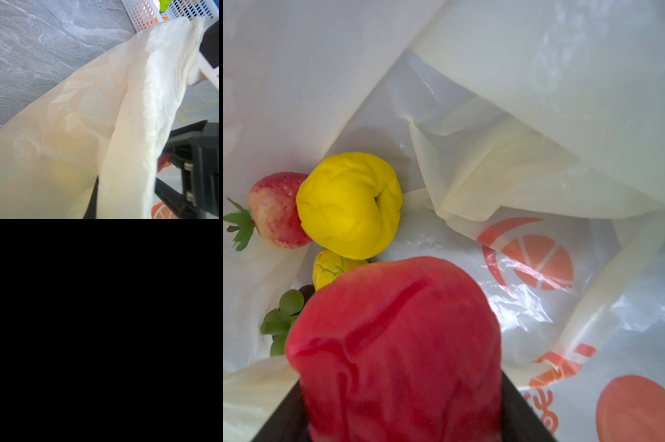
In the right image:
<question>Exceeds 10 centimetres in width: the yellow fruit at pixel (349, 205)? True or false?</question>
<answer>False</answer>
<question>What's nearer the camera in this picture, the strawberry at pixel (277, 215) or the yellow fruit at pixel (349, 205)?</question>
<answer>The yellow fruit</answer>
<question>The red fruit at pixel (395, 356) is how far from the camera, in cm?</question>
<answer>6.7 centimetres</answer>
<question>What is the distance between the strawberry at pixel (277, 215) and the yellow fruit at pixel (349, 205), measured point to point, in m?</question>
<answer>0.077 metres</answer>
